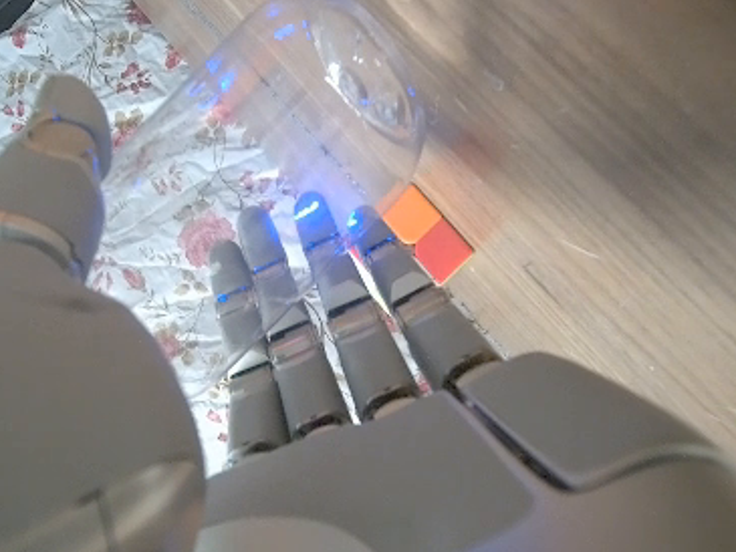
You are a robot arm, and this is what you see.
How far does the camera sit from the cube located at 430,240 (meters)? About 0.253 meters from the camera.
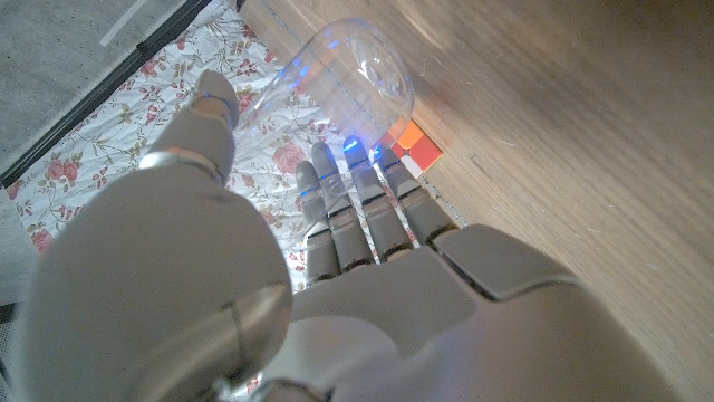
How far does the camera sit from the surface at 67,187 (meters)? About 0.715 meters from the camera.
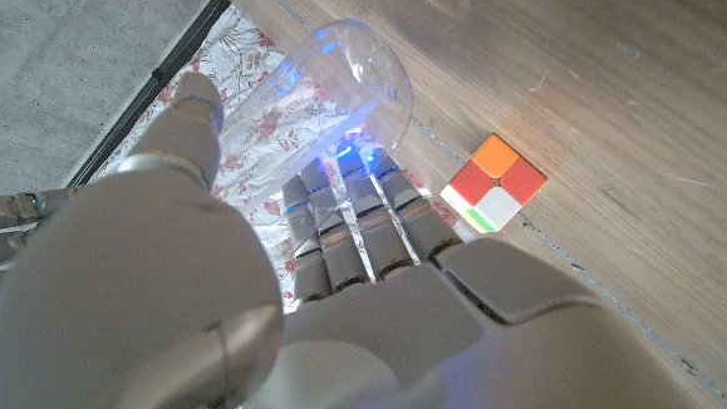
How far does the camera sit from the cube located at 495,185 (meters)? About 0.219 meters from the camera.
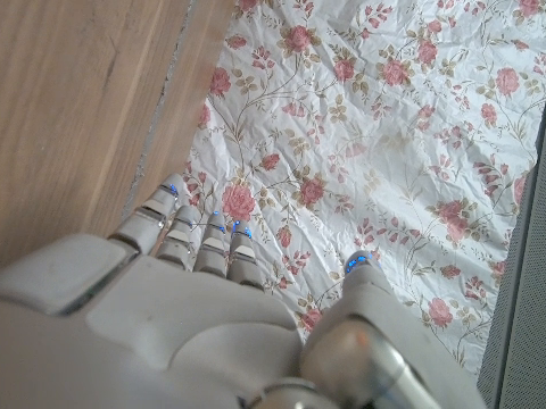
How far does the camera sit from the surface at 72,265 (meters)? About 0.059 meters from the camera.
